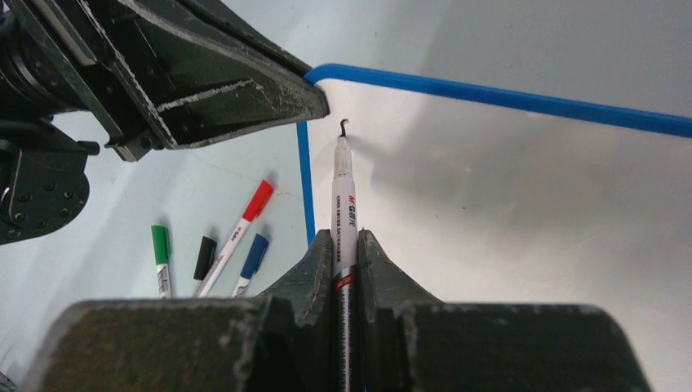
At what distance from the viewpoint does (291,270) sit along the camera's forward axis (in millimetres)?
99

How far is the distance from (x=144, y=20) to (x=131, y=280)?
30.2 cm

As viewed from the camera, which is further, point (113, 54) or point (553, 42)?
point (553, 42)

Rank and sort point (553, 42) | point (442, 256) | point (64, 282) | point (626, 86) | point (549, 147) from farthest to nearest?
1. point (64, 282)
2. point (553, 42)
3. point (626, 86)
4. point (442, 256)
5. point (549, 147)

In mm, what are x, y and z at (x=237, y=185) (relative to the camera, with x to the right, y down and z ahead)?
(-113, -12, 358)

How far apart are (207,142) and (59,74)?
7.5 cm

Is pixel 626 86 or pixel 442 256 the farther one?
pixel 626 86

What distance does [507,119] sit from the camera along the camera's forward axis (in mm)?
140

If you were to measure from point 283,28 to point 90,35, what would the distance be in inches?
10.65

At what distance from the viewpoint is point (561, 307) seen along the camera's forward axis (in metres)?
0.04

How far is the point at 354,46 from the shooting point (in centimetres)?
36.1

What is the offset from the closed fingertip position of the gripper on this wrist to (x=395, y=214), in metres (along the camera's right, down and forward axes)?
(0.026, -0.008, 0.046)

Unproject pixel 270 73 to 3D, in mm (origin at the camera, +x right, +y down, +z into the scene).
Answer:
(-35, -55, 155)

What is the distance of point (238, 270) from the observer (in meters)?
0.34

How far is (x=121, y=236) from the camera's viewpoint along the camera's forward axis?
0.38 m

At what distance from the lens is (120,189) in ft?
1.29

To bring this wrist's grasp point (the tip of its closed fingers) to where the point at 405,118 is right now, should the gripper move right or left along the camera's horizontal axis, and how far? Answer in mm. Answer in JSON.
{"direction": "right", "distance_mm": 26}

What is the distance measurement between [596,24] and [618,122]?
0.832 ft

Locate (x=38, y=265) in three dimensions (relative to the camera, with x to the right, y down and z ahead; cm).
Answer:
(-35.5, 7.7, 39.8)

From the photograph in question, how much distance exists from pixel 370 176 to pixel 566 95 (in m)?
0.23

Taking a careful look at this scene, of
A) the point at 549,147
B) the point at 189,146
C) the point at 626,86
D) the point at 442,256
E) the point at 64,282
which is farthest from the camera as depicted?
the point at 64,282

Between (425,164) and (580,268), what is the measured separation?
0.10m

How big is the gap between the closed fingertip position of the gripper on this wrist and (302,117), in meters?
0.06

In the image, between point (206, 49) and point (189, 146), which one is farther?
point (189, 146)

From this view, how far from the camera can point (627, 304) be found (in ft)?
0.59

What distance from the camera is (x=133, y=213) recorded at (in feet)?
1.25

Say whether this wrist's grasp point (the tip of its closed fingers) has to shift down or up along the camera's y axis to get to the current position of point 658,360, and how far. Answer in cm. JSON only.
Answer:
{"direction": "down", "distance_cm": 7.1}
